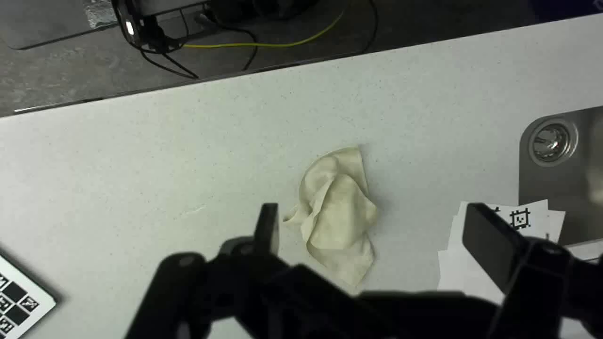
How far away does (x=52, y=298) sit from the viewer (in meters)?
0.58

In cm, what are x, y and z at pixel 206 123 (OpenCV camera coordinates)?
(-15.1, -7.4, 54.2)

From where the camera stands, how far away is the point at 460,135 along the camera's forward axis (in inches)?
22.92

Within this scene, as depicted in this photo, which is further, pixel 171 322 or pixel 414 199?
pixel 414 199

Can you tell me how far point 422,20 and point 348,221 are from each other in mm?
1086

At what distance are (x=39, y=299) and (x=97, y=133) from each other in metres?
0.30

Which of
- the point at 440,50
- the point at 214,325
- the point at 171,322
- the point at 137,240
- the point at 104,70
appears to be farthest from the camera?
the point at 104,70

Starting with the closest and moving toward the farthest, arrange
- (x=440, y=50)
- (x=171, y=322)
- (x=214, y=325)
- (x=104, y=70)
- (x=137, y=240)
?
(x=171, y=322), (x=440, y=50), (x=137, y=240), (x=214, y=325), (x=104, y=70)

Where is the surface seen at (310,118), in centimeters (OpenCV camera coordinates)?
(1.3, -8.3, 55.3)

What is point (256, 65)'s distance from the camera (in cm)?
136.5

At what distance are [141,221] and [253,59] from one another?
36.99 inches

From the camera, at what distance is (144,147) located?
0.55m

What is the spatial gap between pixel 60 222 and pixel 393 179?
1.834ft

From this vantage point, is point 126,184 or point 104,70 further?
point 104,70

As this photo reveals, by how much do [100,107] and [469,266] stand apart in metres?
0.69

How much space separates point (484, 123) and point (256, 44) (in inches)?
38.99

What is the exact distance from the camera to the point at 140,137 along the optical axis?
0.54 m

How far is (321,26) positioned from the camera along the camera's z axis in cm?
134.8

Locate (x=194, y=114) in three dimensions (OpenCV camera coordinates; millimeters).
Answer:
(-168, -87, 537)

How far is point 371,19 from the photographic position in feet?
4.42

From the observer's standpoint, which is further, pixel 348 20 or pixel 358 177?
pixel 348 20

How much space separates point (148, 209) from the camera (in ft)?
1.89

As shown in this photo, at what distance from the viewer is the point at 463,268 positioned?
2.145ft
